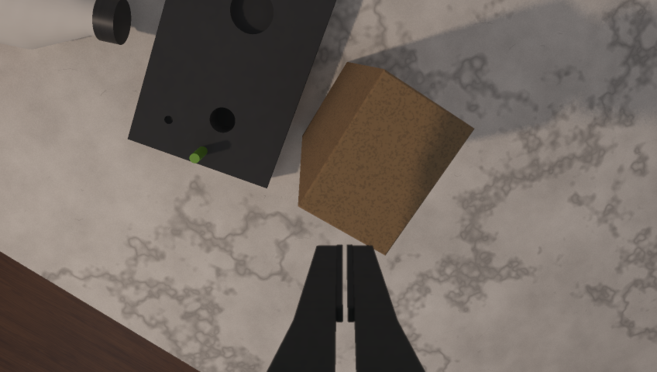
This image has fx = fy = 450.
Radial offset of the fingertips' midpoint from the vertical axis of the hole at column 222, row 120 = 7.2 centimeters
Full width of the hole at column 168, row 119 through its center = 0.6 centimeters
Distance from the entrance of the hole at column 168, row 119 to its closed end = 0.5 centimeters
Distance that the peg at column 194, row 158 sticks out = 2.5 centimeters
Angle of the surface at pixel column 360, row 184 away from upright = 90 deg
